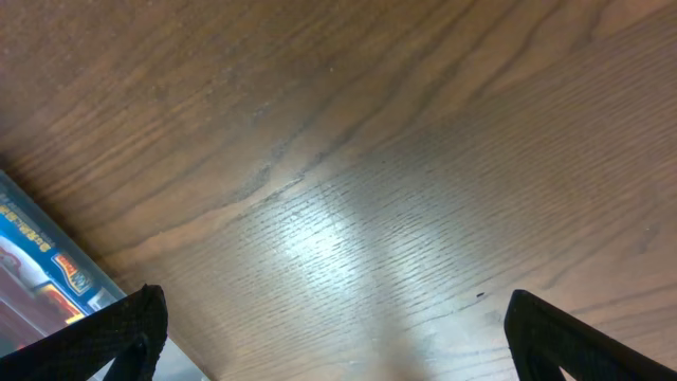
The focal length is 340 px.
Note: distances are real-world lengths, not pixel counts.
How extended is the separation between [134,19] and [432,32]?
0.17 m

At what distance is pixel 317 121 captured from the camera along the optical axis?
22.4 centimetres

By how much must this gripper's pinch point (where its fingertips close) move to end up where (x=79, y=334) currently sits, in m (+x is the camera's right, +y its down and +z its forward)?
(-0.050, -0.006, -0.029)

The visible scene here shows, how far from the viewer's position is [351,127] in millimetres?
226

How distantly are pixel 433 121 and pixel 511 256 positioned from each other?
133mm

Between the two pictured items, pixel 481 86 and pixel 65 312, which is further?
pixel 65 312

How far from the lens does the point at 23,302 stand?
253mm

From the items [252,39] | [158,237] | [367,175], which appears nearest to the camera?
[252,39]

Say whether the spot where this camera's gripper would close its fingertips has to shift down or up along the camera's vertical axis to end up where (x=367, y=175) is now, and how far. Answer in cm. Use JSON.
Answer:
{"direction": "up", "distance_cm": 4.5}

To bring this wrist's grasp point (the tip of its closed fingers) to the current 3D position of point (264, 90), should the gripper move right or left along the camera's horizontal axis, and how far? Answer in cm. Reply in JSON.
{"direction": "left", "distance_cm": 4.4}

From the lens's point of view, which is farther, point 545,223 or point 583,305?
point 583,305

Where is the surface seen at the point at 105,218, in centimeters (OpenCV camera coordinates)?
(-17.1, 2.2, 25.3)

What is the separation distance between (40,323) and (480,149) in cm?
35.2

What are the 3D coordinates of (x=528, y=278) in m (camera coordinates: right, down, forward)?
(0.159, 0.074, 0.281)

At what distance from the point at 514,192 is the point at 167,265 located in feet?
0.89

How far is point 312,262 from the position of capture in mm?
272

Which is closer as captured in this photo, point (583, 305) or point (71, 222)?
point (71, 222)

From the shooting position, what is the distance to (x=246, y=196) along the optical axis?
24.6 cm

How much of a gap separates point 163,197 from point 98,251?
7.7cm

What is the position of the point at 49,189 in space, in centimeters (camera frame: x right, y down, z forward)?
(-20.5, 0.1, 24.3)

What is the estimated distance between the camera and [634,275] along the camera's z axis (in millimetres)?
281

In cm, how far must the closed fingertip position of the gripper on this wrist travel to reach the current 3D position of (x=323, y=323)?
22.1

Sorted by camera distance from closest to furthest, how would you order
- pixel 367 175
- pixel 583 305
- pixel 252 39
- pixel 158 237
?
1. pixel 252 39
2. pixel 367 175
3. pixel 158 237
4. pixel 583 305

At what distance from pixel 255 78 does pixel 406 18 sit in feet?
0.32

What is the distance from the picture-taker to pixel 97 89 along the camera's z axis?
21.4cm

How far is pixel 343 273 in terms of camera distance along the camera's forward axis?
0.28 m

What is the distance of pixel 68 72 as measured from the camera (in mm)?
210
